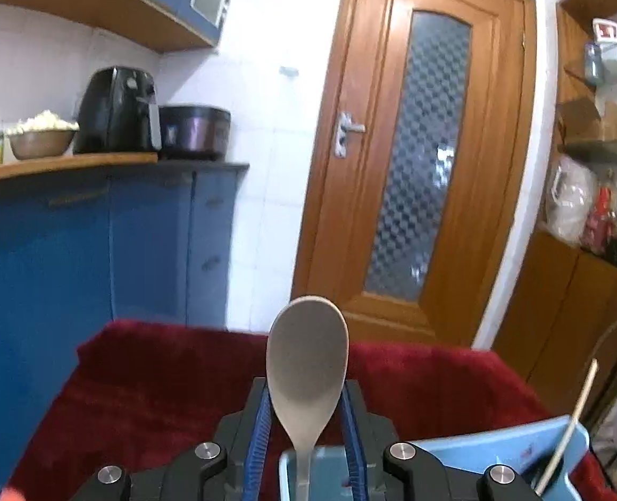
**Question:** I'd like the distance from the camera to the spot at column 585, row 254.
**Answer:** 0.724 m.

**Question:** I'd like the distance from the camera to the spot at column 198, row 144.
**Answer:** 1.095 m.

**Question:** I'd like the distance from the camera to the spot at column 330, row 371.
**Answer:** 0.108 m.

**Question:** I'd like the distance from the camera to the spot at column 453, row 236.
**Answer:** 1.267 m.

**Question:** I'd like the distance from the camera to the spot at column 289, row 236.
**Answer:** 1.385 m.

